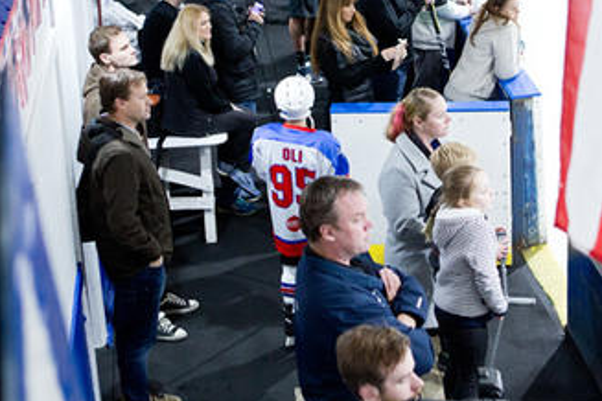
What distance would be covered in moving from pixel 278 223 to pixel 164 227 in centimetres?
90

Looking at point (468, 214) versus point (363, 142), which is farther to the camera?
point (363, 142)

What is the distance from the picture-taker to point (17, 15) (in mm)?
4071

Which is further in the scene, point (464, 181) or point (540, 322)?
point (540, 322)

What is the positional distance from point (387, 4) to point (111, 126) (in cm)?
285

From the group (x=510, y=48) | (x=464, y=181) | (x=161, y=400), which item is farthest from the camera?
(x=510, y=48)

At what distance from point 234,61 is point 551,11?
4.18 m

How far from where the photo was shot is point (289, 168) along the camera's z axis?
585 cm

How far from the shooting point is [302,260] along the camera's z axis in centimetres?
423

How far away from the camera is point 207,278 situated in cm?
707

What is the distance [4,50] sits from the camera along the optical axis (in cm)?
355

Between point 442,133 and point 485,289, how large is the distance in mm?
878

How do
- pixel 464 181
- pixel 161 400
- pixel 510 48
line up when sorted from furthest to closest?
pixel 510 48 > pixel 161 400 > pixel 464 181

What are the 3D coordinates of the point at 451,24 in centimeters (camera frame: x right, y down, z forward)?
(100, -116, 801)

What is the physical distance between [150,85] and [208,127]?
87 cm

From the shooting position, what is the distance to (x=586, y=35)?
2.63 meters

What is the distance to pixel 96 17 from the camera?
364 inches

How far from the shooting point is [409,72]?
7833 mm

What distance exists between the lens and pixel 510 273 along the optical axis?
6.86 meters

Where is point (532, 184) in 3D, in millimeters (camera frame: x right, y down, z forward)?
(1330, -88, 6992)

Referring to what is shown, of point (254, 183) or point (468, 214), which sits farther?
point (254, 183)

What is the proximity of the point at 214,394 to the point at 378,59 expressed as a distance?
2.59 m

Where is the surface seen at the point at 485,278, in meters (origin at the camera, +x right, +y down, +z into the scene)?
(0.72, 0.31, 4.84)
